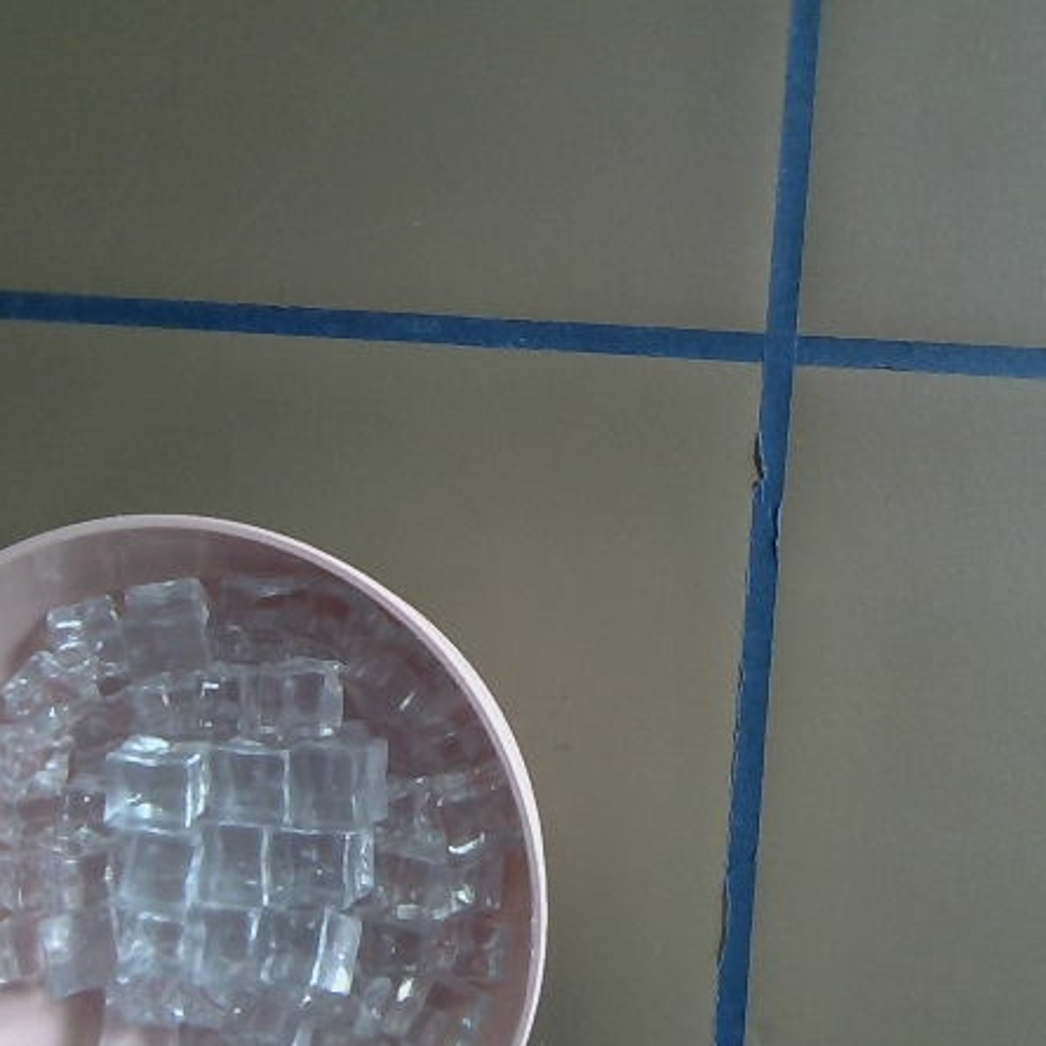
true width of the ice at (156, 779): 2.9 cm.
